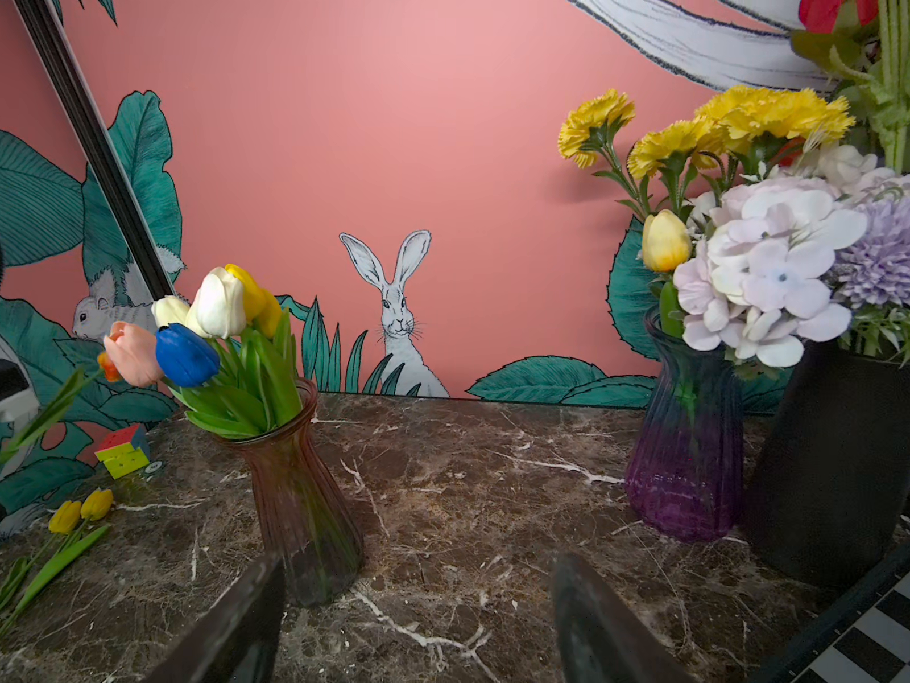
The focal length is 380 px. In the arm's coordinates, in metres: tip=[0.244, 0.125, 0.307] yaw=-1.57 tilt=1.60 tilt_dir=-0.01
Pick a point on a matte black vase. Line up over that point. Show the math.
Matte black vase: at (843, 460)
Where the gripper would land: below the image
Gap right in the image ≈ 0.317 m
Gap up in the image ≈ 0.178 m
Image right, in the arm's axes = (cos(yaw), sin(yaw)) = (cos(-1.57), sin(-1.57)) = (0.001, -1.000)
Image up, in the arm's axes = (-sin(yaw), cos(yaw)) = (1.000, 0.001)
Move = gap right · image right + gap up · image up = 0.317 · (0.001, -1.000) + 0.178 · (1.000, 0.001) = (0.178, -0.317) m
Goal = tip + move = (0.244, 0.125) + (0.178, -0.317) = (0.422, -0.192) m
Length of the move = √(0.178² + (-0.317)²) = 0.364 m
Lined up already (within 0.02 m)? 0.364 ≥ 0.02, so no
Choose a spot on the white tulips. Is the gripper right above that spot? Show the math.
White tulips: at (219, 303)
Where the gripper would land: below the image
Gap right in the image ≈ -0.142 m
Gap up in the image ≈ 0.198 m
Image right, in the arm's axes = (cos(yaw), sin(yaw)) = (cos(-1.57), sin(-1.57)) = (0.001, -1.000)
Image up, in the arm's axes = (-sin(yaw), cos(yaw)) = (1.000, 0.001)
Move = gap right · image right + gap up · image up = -0.142 · (0.001, -1.000) + 0.198 · (1.000, 0.001) = (0.198, 0.142) m
Goal = tip + move = (0.244, 0.125) + (0.198, 0.142) = (0.442, 0.267) m
Length of the move = √(0.198² + 0.142²) = 0.244 m
Lined up (within 0.02 m)? 0.244 ≥ 0.02, so no
